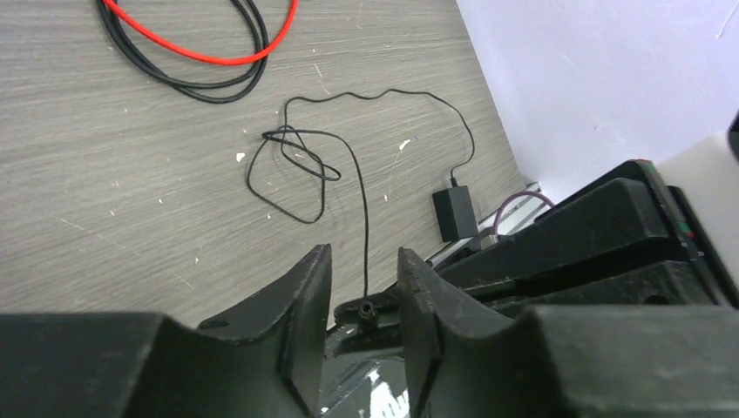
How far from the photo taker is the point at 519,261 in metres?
0.135

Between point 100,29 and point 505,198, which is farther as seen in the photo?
point 505,198

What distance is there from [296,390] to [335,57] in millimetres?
437

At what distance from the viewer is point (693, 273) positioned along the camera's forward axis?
0.108 metres

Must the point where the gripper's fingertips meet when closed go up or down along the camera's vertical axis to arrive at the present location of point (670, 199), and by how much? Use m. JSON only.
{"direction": "up", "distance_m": 0.022}

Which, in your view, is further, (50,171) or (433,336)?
(50,171)

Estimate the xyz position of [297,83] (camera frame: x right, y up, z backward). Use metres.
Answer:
(-0.079, 0.142, -0.416)

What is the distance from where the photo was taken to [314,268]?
0.394 feet

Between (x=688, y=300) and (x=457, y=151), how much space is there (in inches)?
19.82

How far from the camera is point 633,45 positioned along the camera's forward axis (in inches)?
21.77

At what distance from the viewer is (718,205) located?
0.379 ft

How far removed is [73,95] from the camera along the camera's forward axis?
280 millimetres

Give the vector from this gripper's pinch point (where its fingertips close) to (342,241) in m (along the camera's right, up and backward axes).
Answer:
(-0.027, -0.015, -0.263)

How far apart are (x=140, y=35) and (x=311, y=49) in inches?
7.08

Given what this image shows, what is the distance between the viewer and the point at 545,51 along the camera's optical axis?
0.634m

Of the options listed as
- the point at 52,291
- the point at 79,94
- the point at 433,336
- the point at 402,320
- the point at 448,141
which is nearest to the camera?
the point at 433,336

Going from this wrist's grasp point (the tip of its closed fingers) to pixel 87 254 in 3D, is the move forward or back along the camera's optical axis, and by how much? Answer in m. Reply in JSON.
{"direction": "forward", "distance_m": 0.117}

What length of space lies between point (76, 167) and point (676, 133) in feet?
2.401

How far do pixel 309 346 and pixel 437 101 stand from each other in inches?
20.68

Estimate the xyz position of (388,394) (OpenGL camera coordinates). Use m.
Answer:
(0.021, -0.198, -0.406)

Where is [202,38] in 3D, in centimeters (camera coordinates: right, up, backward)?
(-15.8, 16.4, -35.4)

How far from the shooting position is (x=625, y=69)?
1.865 ft

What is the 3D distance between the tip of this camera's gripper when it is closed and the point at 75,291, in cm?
23.2

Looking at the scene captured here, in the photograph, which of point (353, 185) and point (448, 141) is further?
point (448, 141)

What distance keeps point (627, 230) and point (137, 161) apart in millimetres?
326

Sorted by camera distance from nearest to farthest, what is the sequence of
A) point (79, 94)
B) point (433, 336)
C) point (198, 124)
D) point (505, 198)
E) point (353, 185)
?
point (433, 336), point (79, 94), point (198, 124), point (353, 185), point (505, 198)

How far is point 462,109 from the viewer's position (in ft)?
2.035
